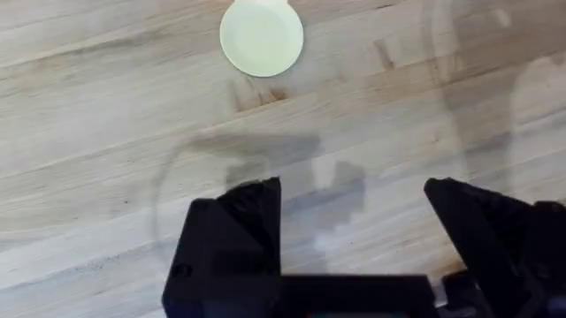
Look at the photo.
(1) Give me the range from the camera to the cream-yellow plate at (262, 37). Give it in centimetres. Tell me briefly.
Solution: The range from the camera to the cream-yellow plate at (262, 37) is 44.6 cm.
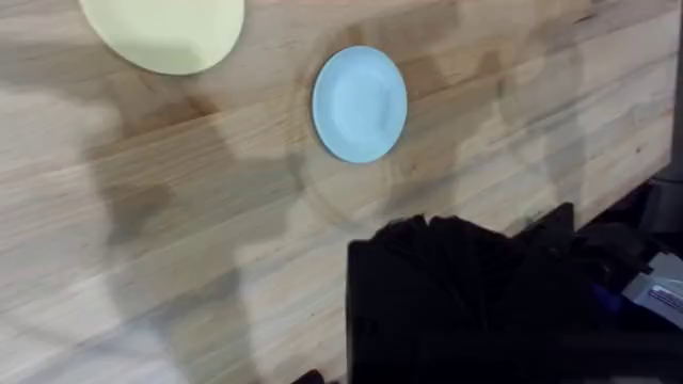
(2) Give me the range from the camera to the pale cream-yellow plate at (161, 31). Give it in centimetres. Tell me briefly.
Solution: The range from the camera to the pale cream-yellow plate at (161, 31) is 29.2 cm.
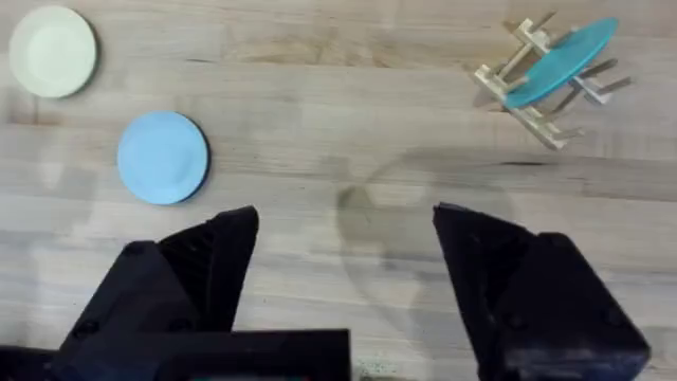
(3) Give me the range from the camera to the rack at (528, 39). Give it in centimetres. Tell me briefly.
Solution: The range from the camera to the rack at (528, 39) is 43.3 cm.
